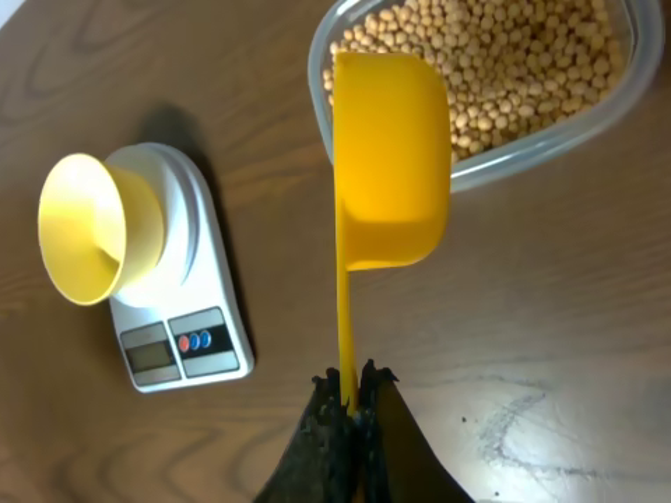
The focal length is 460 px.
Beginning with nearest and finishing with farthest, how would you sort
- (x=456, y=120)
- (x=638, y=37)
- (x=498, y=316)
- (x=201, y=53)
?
1. (x=638, y=37)
2. (x=456, y=120)
3. (x=498, y=316)
4. (x=201, y=53)

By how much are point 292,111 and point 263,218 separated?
8.8 centimetres

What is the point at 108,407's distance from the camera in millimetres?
492

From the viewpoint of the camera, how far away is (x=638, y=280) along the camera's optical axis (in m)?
0.240

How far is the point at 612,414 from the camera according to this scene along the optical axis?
0.249m

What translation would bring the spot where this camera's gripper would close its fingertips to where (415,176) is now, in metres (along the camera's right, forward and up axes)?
(0.017, 0.009, 0.051)

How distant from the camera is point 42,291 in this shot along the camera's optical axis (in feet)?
1.802

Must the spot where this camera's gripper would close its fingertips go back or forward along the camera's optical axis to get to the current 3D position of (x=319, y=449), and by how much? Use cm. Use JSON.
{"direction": "back", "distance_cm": 2.9}

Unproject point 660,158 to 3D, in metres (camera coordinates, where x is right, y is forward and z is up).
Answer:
(0.170, 0.232, 0.049)

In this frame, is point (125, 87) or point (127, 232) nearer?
point (127, 232)

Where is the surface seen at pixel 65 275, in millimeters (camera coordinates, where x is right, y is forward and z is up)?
(-229, 385, -21)

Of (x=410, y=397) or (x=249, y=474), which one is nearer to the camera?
(x=410, y=397)

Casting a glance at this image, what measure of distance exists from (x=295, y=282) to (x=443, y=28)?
0.673 ft

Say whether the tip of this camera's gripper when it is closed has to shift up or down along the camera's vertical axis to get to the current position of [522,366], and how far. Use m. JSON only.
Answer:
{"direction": "down", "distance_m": 0.035}

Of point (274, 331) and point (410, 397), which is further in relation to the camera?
point (274, 331)

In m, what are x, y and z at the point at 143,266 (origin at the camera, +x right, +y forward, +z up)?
(-0.150, 0.357, -0.011)

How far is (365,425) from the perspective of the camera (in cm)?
7.2

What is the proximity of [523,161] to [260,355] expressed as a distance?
0.261m

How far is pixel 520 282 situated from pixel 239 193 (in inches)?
9.07

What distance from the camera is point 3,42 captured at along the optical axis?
57.1 centimetres

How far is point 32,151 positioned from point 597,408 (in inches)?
24.67

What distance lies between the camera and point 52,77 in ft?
1.699

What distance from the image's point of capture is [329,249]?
0.338 metres

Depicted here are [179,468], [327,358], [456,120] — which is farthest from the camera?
[179,468]

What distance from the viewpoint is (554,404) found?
0.867 feet

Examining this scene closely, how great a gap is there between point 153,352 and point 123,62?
0.287 metres

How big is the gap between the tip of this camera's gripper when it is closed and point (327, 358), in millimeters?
253
